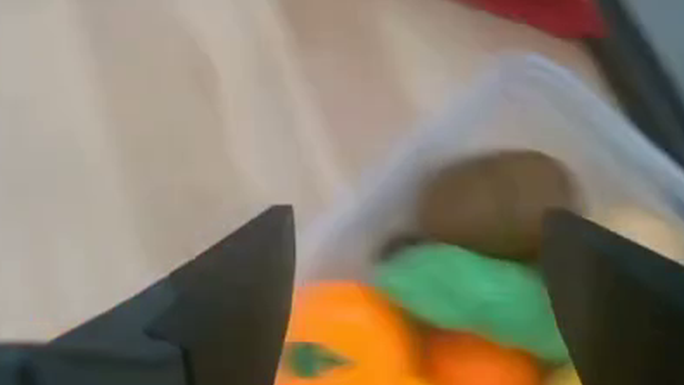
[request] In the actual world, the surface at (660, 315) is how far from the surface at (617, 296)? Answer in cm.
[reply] about 0.9 cm
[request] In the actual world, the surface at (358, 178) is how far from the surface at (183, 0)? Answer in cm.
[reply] about 12.7 cm
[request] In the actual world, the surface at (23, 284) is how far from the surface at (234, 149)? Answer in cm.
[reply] about 10.4 cm
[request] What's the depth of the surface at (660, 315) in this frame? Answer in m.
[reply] about 0.069 m
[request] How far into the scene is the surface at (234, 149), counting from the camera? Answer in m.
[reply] about 0.261 m
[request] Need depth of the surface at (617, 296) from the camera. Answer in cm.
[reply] about 7.8 cm
